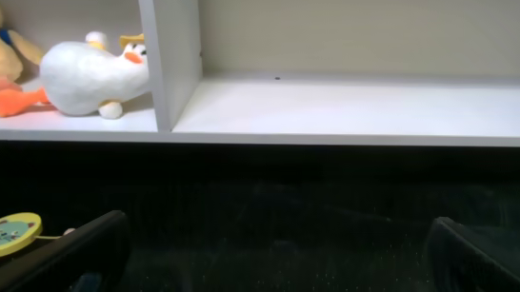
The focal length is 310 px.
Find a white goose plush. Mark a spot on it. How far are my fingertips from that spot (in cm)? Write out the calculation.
Where the fingertips would meet: at (280, 219), depth ~ 9.9 cm
White goose plush: at (93, 79), depth ~ 32.1 cm
Forward = object depth - fingertip depth = 32.1 - 9.9 = 22.2 cm
Right of the fingertips ~ -19.2 cm
Down from the fingertips ~ -7.7 cm
Distance = sqrt(forward**2 + right**2 + down**2) = sqrt(22.2**2 + (-19.2)**2 + (-7.7)**2) = 30.3 cm
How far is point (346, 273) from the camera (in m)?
0.281
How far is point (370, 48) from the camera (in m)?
0.472
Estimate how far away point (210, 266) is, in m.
0.284
